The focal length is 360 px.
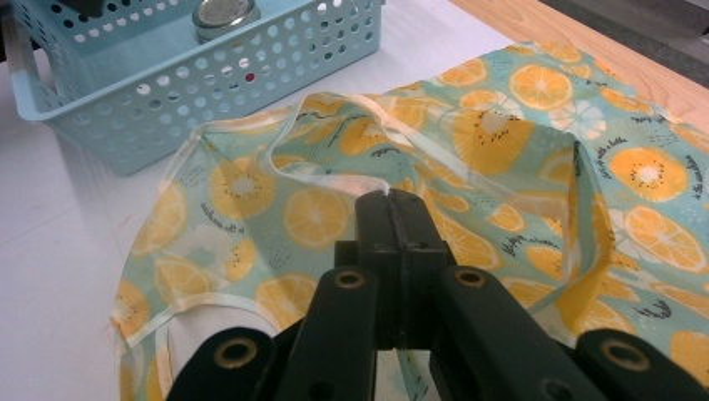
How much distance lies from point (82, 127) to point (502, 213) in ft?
0.970

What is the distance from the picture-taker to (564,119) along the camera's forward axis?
0.294m

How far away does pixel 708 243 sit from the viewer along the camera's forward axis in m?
0.235

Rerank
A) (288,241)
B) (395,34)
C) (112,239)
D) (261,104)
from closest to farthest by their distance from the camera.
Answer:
(288,241) < (112,239) < (261,104) < (395,34)

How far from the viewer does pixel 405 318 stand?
82mm

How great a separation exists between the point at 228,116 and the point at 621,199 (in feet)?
1.028

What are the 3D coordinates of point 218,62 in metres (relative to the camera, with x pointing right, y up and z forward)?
(-0.102, 0.104, 0.272)

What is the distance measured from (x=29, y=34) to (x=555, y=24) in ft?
1.648

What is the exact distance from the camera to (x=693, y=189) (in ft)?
0.826

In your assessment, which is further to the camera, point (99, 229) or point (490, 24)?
point (490, 24)

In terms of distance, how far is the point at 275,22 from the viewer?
0.272 meters

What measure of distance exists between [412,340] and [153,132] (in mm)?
281

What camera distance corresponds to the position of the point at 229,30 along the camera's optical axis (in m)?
0.365

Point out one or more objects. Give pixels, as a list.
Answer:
- fruit-print bag (534, 142)

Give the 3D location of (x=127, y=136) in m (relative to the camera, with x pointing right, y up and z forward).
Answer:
(-0.174, 0.050, 0.279)

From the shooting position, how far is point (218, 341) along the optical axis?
61 millimetres

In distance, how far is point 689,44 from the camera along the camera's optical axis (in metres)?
1.207

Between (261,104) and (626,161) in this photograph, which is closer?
(626,161)
